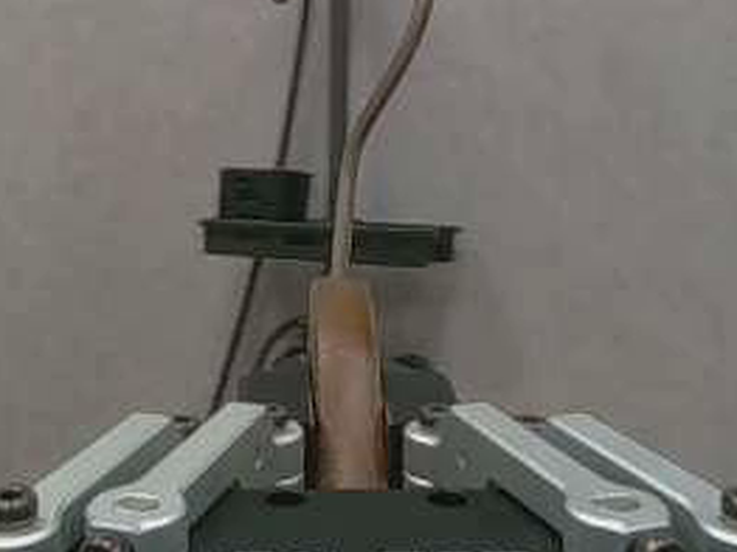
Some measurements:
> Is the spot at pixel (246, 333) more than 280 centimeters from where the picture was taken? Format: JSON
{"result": false}
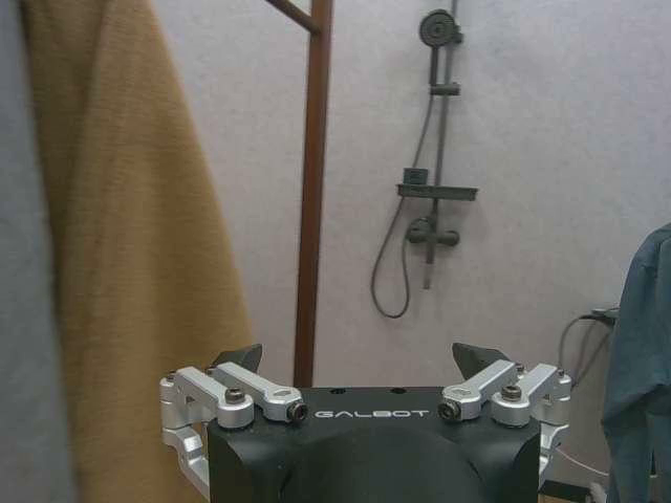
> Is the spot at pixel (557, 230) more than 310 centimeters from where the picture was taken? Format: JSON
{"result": false}
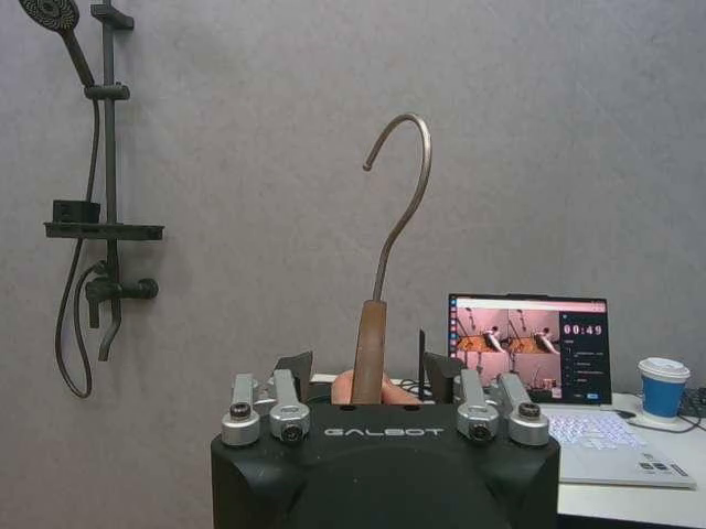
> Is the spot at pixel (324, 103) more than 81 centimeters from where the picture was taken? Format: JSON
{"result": true}
